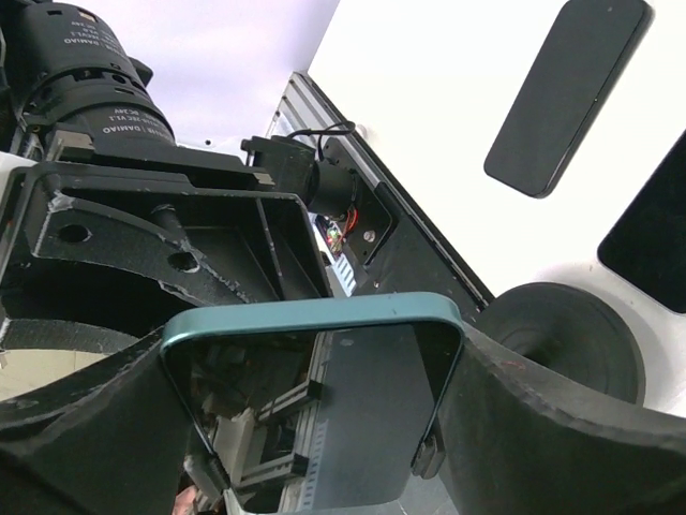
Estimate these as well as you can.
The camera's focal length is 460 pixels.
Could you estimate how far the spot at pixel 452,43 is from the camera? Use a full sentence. The spot at pixel 452,43 has a depth from the camera of 477 mm.
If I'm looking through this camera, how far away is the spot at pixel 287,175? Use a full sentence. The spot at pixel 287,175 sits 503 mm from the camera.
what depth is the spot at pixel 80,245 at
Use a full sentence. The camera is separated from the spot at pixel 80,245 by 132 mm.
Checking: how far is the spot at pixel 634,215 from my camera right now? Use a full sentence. The spot at pixel 634,215 appears at a camera distance of 310 mm.
